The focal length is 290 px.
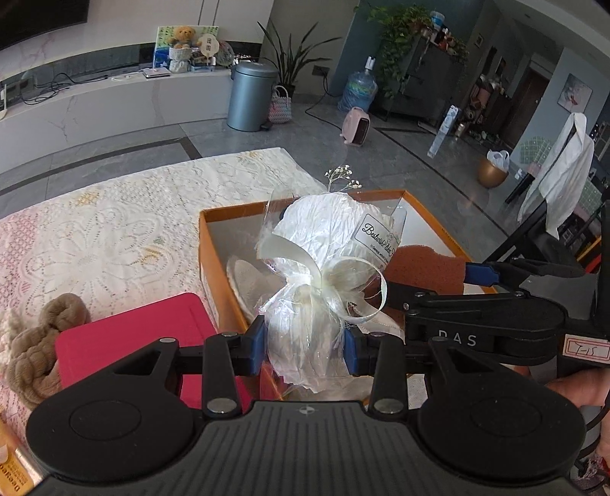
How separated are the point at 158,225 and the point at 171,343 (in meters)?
0.33

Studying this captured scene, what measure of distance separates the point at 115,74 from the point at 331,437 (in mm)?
1883

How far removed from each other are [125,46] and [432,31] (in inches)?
101.49

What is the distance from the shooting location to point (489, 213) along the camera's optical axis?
179.2cm

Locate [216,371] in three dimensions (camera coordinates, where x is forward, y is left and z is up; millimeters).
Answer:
(74, 26, -33)

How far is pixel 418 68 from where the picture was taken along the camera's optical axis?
2124 millimetres

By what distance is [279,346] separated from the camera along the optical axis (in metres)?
0.12

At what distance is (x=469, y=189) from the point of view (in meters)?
1.97

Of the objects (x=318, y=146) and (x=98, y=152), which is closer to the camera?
(x=98, y=152)

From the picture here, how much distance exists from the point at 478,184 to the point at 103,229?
2632 millimetres

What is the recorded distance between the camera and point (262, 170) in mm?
521

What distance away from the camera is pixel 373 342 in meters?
0.10

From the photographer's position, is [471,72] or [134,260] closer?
[134,260]

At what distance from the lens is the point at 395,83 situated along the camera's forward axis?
2188 millimetres

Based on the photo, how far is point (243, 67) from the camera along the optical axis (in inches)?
50.76

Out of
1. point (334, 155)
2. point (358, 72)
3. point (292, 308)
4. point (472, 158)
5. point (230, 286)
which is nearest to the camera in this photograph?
point (292, 308)

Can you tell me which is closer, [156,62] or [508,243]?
[508,243]

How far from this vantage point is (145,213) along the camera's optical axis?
37.0 cm

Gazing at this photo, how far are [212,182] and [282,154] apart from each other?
0.19 metres

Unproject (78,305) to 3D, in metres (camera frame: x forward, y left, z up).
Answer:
(0.201, 0.213, -0.047)

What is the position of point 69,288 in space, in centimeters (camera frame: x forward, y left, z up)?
(25.5, 28.6, -4.0)

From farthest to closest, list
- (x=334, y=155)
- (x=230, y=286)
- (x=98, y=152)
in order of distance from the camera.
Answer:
1. (x=334, y=155)
2. (x=98, y=152)
3. (x=230, y=286)

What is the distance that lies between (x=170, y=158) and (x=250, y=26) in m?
1.09
